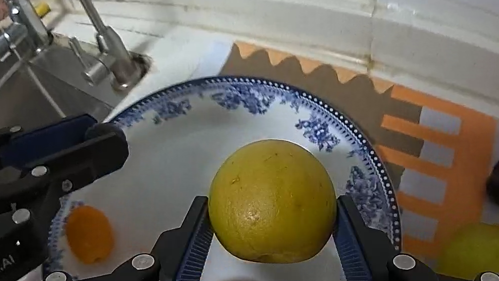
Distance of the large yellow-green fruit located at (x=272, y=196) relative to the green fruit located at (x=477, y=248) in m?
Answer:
0.087 m.
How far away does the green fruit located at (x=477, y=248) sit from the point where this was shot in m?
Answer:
0.096 m.
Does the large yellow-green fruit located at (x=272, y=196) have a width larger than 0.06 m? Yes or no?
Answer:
No.
